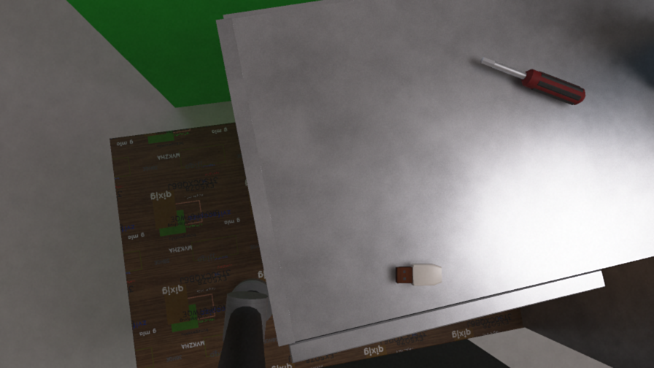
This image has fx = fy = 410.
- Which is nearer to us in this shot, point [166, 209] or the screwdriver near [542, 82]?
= screwdriver near [542, 82]
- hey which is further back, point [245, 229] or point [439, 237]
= point [245, 229]
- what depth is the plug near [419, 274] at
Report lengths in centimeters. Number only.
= 30.8
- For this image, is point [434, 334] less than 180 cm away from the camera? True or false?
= true
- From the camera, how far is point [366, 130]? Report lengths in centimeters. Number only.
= 32.2
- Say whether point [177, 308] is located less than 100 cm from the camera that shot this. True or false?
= true
